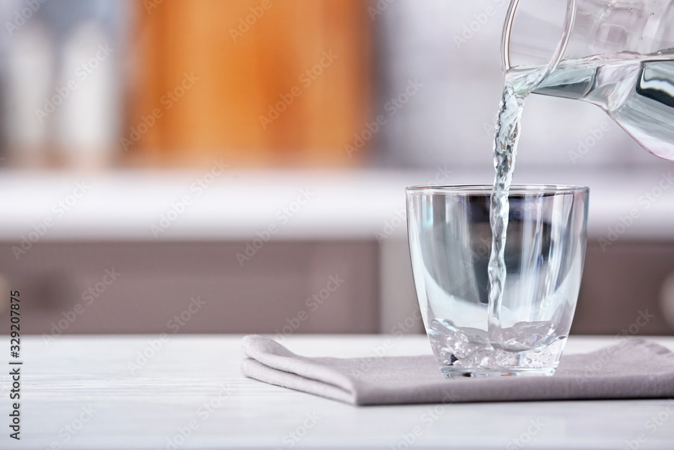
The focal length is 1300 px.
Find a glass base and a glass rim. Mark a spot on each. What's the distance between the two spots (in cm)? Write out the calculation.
Glass base: at (493, 355), depth ≈ 61.7 cm
Glass rim: at (490, 189), depth ≈ 63.5 cm
Difference across the image ≈ 7.9 cm
Depth difference = 63.5 - 61.7 = 1.8 cm
Total distance = √(difference across the image² + depth difference²) = √(7.9² + 1.8²) = 8.1 cm
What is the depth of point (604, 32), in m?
0.65
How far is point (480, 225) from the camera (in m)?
0.62
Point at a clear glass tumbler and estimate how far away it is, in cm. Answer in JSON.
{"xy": [526, 274], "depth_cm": 61.9}
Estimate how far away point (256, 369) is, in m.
0.64
